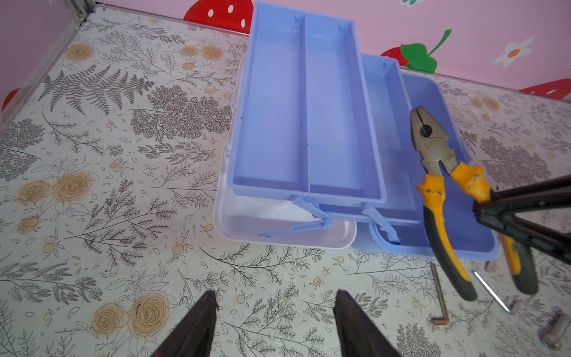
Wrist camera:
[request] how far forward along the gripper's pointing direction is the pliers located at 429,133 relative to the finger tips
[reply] The forward distance from the fingertips along the tool axis to the pliers located at 429,133 is 0.118 m.
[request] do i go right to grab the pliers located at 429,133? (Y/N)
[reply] Y.
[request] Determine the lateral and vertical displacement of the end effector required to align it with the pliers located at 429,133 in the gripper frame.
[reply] In the end effector's frame, pointing the fingers straight at the pliers located at 429,133 calls for a shift of 0.139 m right and 0.048 m up.
